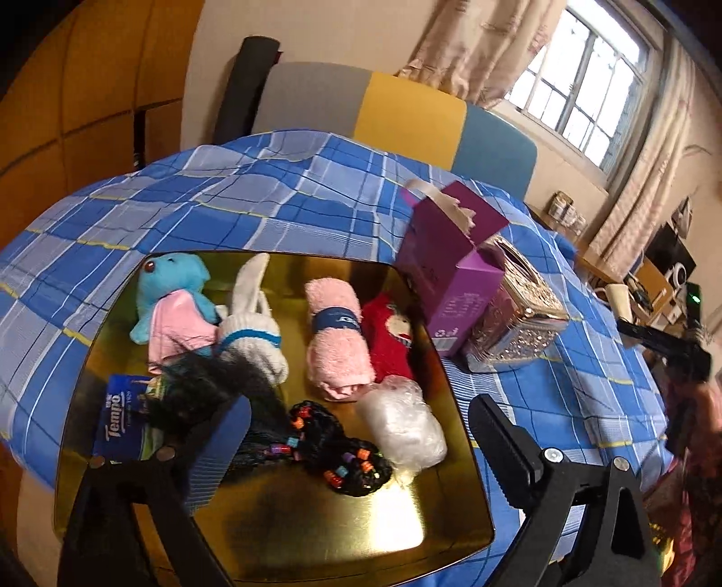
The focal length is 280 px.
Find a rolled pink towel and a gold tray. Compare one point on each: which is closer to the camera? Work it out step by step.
Rolled pink towel: at (339, 342), depth: about 21.8 cm
Gold tray: at (315, 524), depth: about 14.9 cm
Compare the depths: 14.9 < 21.8
Closer: gold tray
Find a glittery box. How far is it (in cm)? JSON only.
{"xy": [515, 311], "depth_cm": 22.9}
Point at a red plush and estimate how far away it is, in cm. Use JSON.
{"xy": [392, 339], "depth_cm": 24.0}
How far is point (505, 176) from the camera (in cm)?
91.3
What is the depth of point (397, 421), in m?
0.173
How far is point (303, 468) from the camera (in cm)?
17.6
